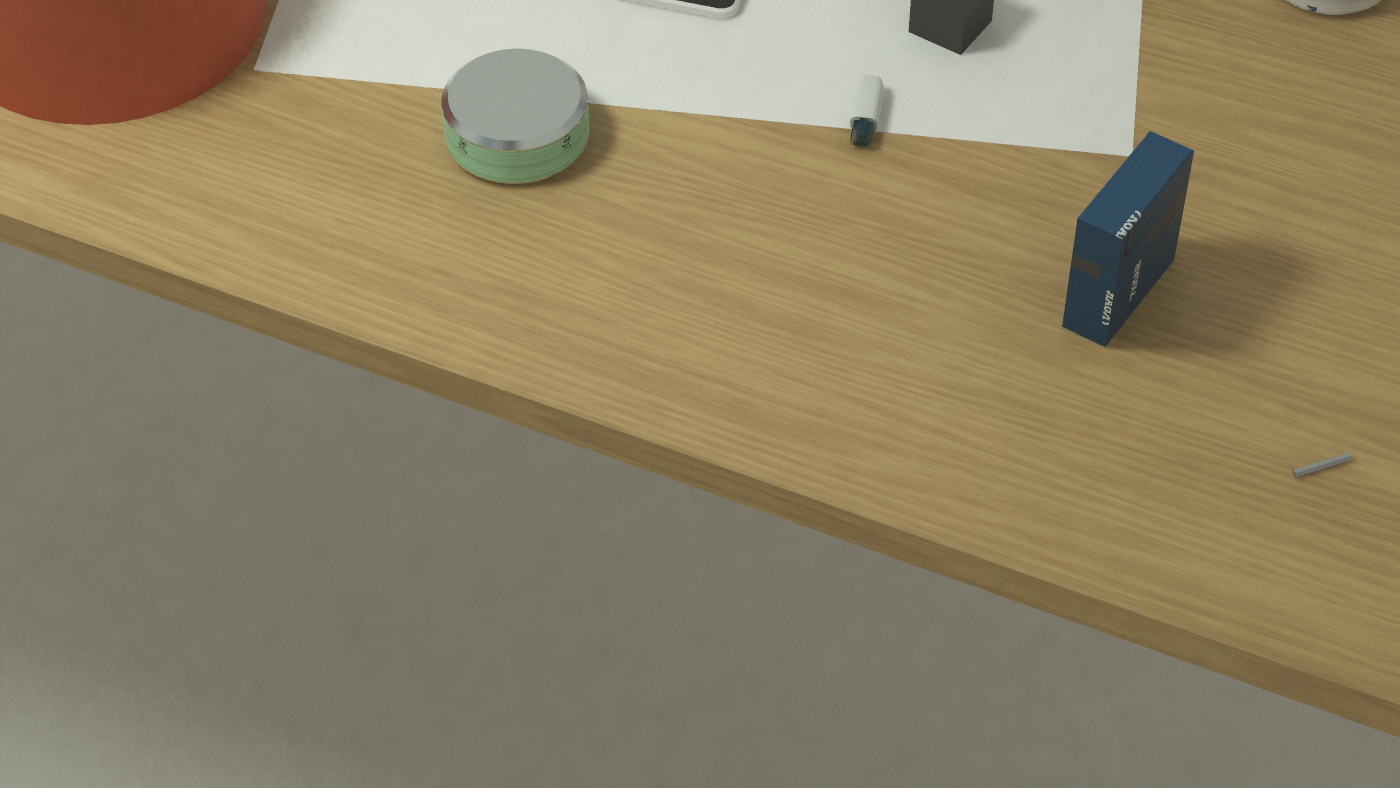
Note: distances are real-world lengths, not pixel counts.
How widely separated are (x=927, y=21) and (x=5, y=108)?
1.817ft

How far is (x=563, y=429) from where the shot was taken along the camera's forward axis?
1.528 metres

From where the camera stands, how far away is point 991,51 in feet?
5.561

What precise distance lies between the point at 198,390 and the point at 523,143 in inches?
36.43

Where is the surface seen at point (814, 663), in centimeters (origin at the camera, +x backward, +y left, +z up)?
(-225.8, -9.2, -21.7)

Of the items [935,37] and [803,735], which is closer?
[935,37]

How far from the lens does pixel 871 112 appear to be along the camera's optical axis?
1643 millimetres

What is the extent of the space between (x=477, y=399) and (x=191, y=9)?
0.969 ft

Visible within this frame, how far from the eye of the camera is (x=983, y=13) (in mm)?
1695

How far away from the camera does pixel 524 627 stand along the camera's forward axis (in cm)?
228.3

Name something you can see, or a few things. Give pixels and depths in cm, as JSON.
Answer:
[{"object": "can", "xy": [515, 116], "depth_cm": 161.0}, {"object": "plug", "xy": [866, 110], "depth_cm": 164.4}]

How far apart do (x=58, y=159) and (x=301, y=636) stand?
72.3 centimetres

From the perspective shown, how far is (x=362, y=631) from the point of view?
2281 mm

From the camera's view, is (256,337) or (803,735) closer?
(803,735)

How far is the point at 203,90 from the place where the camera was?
1.673 metres

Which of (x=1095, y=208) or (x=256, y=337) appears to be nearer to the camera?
(x=1095, y=208)

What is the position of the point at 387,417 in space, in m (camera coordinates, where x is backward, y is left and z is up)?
(-2.427, 0.271, -0.020)

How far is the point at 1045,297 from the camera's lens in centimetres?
156.5
